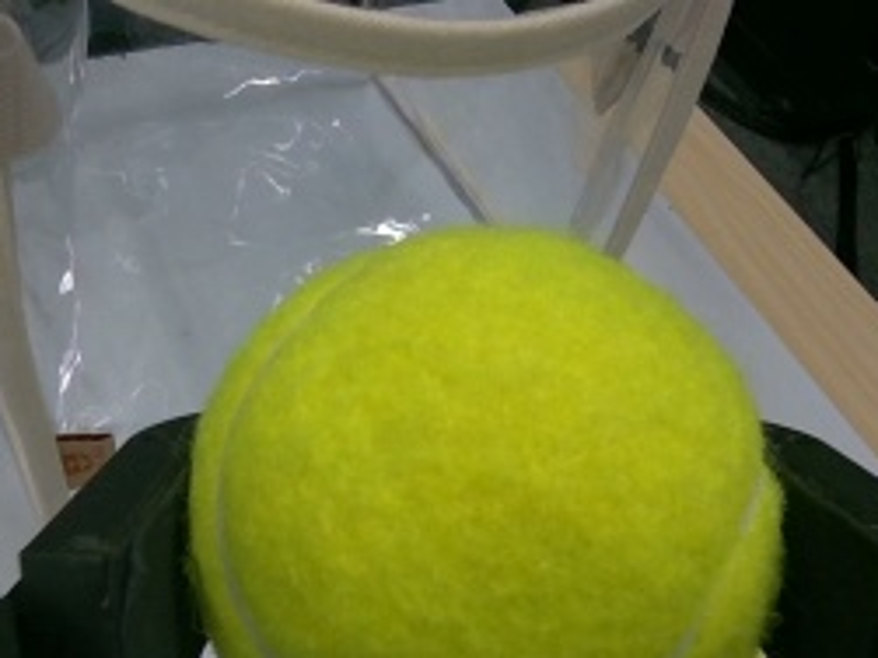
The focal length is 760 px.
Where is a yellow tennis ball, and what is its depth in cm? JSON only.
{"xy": [487, 526], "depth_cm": 6.5}
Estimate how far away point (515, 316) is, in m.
0.07
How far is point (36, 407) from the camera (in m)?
0.22
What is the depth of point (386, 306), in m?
0.07
